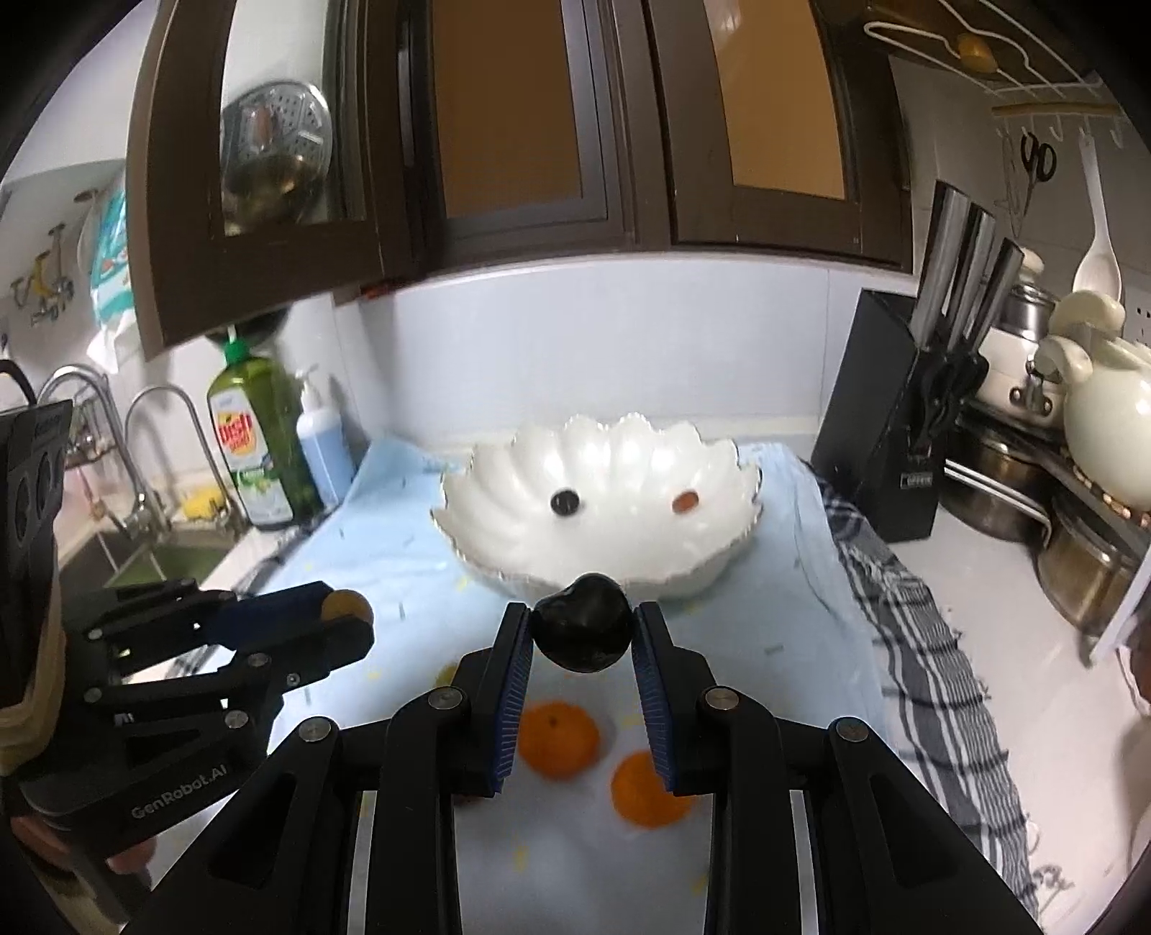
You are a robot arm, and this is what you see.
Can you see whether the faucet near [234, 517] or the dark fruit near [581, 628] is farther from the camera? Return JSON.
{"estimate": "faucet"}

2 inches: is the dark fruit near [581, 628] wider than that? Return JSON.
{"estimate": false}

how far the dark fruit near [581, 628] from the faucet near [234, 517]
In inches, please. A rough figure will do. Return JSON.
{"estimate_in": 24}

